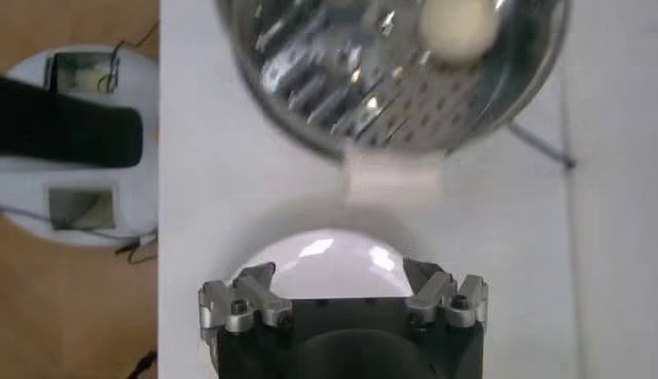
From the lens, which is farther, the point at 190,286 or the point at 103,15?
the point at 103,15

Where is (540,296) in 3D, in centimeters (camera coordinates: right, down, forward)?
(30.4, 14.6, 48.9)

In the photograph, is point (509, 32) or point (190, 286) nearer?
point (509, 32)

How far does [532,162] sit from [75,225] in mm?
1175

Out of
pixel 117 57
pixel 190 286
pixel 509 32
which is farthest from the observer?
pixel 117 57

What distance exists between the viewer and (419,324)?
15.1cm

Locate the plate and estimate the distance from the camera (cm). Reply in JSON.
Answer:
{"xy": [324, 257], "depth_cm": 45.6}

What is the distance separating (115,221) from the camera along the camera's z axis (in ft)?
3.106

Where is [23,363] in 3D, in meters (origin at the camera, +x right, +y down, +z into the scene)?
(-1.023, 0.554, 1.118)

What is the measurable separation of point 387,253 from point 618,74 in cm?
45.0

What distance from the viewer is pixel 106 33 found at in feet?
3.949

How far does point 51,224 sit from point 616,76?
1308mm

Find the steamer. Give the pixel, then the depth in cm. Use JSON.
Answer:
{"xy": [309, 83], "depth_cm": 33.2}

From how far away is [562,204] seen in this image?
1.638ft

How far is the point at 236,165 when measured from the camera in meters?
0.470

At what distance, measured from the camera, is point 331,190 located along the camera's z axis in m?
0.478

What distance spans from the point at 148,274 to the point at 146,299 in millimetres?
85

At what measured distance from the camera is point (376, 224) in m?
0.479

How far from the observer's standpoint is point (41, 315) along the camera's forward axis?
113.2 cm
